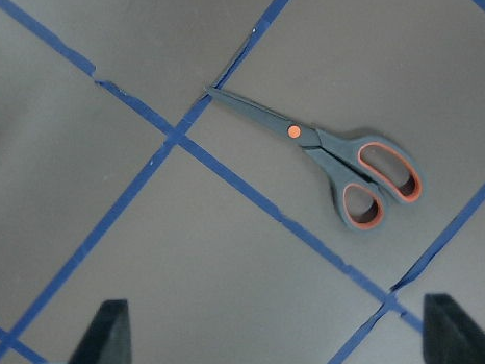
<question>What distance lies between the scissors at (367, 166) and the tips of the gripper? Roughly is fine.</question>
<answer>0.26 m</answer>
